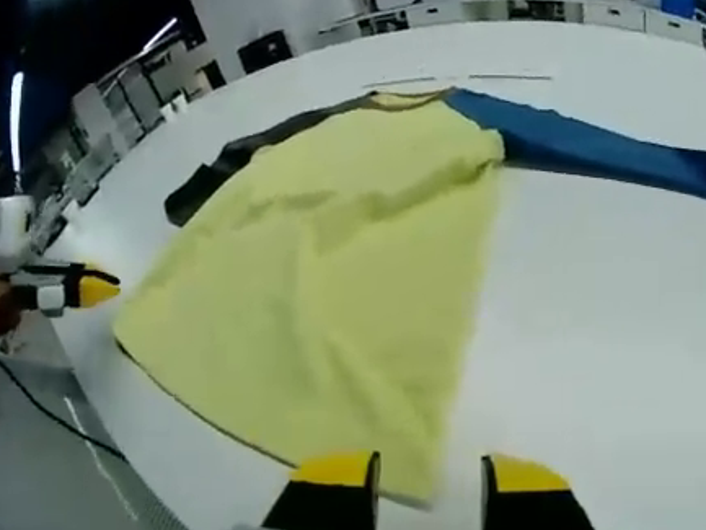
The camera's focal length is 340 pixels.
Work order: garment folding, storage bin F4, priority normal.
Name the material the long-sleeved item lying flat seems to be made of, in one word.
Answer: Fabric
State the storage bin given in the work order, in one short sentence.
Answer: The storage bin is F4.
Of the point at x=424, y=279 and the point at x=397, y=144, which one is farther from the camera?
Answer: the point at x=397, y=144
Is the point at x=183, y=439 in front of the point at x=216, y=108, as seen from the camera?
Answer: yes
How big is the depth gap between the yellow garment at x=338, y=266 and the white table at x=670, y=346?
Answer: approx. 12.2 centimetres
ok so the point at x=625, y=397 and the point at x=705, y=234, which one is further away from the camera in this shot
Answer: the point at x=705, y=234
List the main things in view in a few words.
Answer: Shirt, white table, yellow-tipped grippers, black cable
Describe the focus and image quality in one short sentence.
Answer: The image is soft and slightly blurry, with little fine detail.
